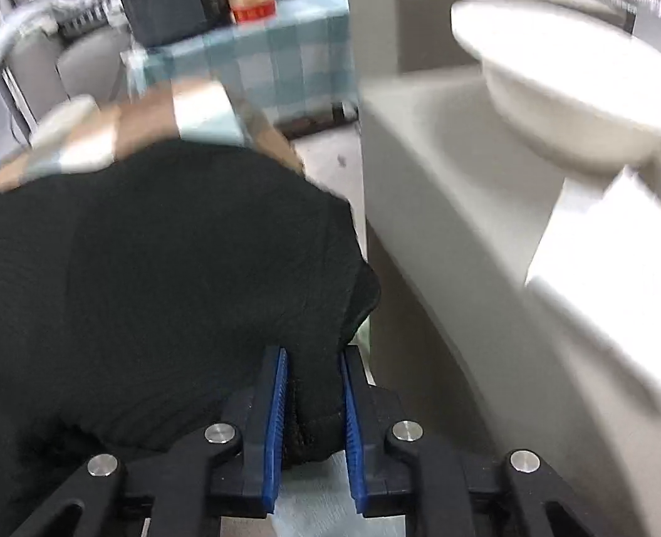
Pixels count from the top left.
### From the camera's point of view, which is nearer: the spot at (262, 502) or the spot at (143, 78)?
spot at (262, 502)

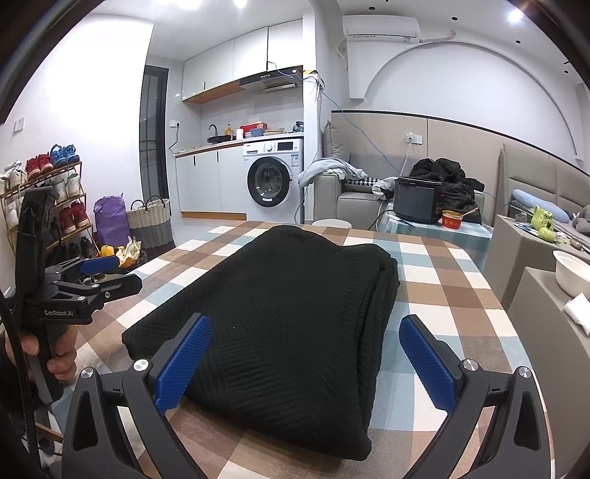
### From the camera's point of view, which is nearer: the spot at (261, 370) or the spot at (265, 60)?
spot at (261, 370)

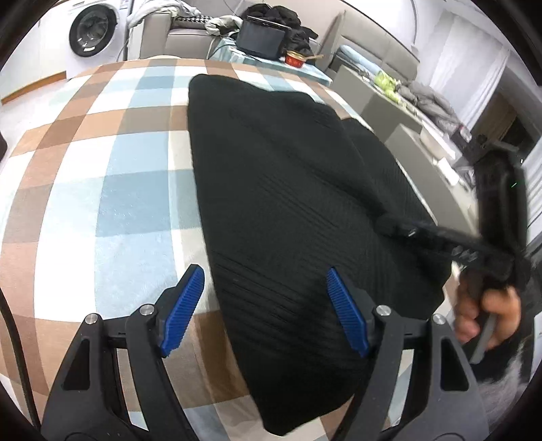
### From the camera's point of view, which is nearer: the spot at (334, 369) or the spot at (320, 221)?
spot at (334, 369)

